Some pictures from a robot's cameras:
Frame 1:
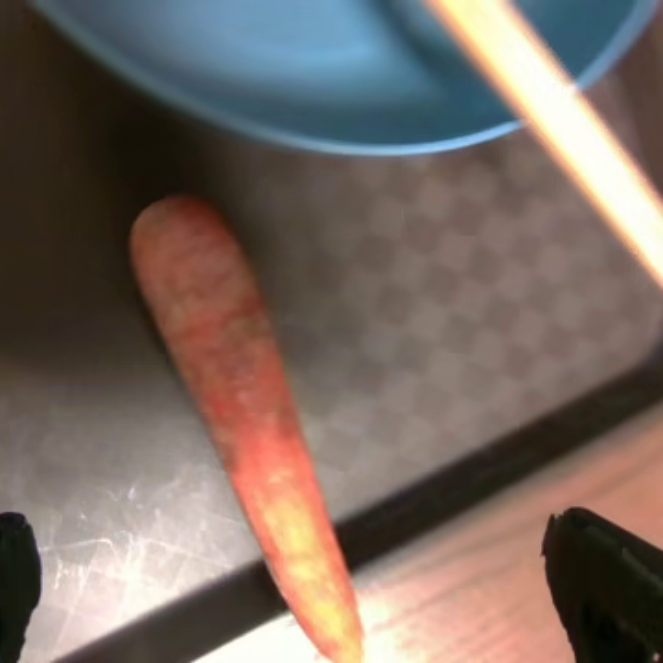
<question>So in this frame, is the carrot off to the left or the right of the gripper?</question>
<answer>left</answer>
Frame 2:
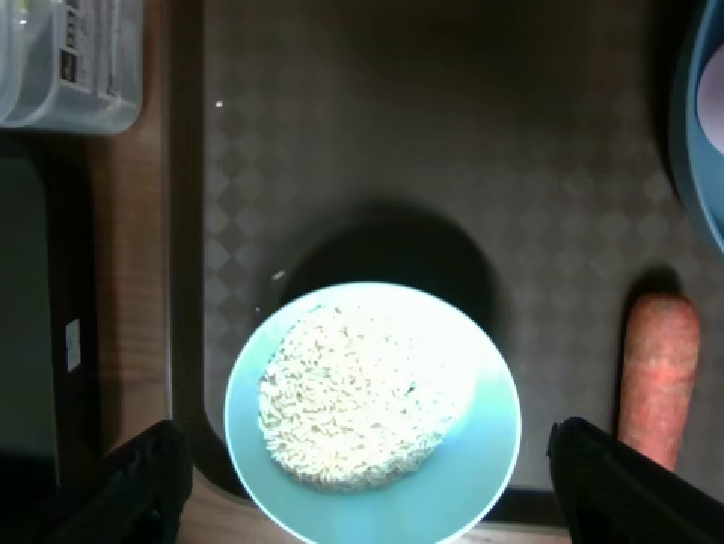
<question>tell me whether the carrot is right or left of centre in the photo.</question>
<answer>right</answer>
